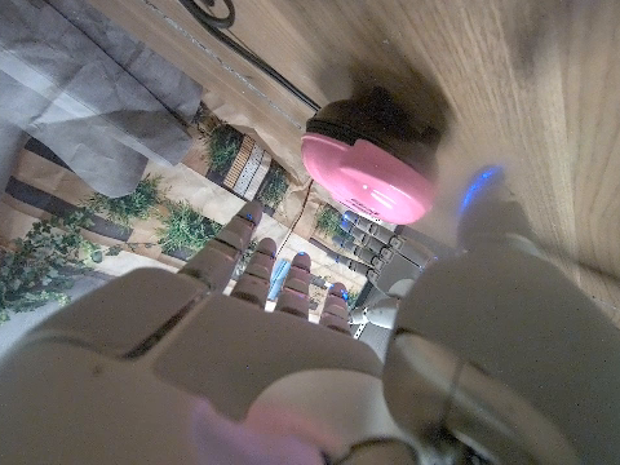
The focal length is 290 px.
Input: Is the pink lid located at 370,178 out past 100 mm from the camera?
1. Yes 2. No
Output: 1
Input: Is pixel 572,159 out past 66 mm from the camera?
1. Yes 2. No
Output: 1
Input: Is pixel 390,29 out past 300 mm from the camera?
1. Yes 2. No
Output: 2
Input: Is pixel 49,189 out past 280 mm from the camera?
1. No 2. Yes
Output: 2
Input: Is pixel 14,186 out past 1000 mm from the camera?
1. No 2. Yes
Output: 1
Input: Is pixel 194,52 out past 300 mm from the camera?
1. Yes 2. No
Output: 1
